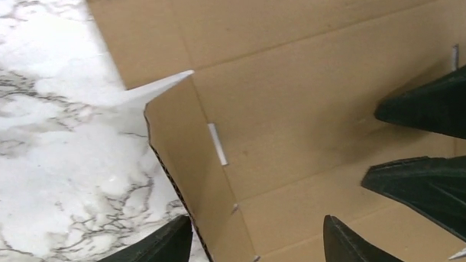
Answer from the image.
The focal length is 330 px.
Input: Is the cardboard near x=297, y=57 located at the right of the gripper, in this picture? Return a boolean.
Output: True
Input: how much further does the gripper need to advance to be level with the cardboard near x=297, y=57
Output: 0.105m.
